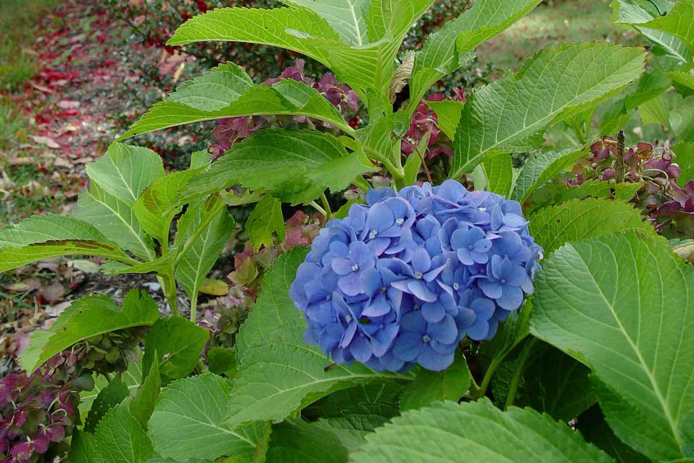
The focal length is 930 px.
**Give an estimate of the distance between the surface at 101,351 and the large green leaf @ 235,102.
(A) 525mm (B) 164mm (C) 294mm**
C

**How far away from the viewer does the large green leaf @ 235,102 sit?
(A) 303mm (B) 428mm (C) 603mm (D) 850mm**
C

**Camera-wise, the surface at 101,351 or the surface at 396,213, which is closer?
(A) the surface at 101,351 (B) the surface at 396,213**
B

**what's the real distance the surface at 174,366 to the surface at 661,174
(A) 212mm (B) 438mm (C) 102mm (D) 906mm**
B

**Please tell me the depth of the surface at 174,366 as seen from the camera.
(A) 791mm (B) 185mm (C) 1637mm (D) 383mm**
A

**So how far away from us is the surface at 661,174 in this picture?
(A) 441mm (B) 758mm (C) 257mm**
B

